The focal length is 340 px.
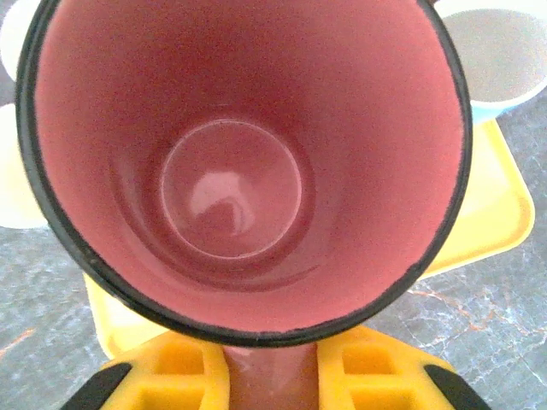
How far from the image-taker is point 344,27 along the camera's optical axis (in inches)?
3.18

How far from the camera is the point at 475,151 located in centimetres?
29.2

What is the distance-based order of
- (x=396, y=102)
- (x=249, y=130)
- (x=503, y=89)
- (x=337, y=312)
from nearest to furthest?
(x=337, y=312) < (x=396, y=102) < (x=249, y=130) < (x=503, y=89)

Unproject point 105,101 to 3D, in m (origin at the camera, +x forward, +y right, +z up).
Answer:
(0.081, -0.042, 0.025)

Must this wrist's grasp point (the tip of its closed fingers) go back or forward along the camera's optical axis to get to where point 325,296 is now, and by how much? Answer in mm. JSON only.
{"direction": "back", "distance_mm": 22}

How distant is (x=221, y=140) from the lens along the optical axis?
14.4 cm

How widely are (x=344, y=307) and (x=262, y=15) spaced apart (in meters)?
0.07

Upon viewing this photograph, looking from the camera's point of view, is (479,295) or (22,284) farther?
(22,284)

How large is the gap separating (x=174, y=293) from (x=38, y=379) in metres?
0.33

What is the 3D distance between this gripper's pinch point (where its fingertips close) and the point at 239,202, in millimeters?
64

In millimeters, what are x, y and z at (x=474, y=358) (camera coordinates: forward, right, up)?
(276, 165, -130)

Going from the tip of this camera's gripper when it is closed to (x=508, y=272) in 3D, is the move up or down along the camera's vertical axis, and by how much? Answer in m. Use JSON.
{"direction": "down", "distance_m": 0.025}

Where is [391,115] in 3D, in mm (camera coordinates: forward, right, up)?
(84, 29, 22)

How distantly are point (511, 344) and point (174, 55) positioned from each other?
330 mm

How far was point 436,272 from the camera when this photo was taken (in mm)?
280

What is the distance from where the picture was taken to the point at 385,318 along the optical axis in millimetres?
284

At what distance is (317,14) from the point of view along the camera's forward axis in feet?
0.27

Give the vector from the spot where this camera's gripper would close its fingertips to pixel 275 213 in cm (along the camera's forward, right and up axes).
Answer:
(5.0, -0.1, 3.0)

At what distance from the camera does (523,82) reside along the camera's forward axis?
0.650 feet

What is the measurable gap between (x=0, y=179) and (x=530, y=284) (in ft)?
1.36

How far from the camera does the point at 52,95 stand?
0.06 m

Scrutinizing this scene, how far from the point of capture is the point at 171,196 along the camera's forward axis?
141 millimetres

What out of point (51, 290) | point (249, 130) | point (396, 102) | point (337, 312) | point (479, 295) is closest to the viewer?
point (337, 312)

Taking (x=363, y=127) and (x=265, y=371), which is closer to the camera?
(x=265, y=371)

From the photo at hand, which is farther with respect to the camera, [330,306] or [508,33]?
[508,33]

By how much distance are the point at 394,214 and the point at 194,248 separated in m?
0.09

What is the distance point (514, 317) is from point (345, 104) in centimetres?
28.4
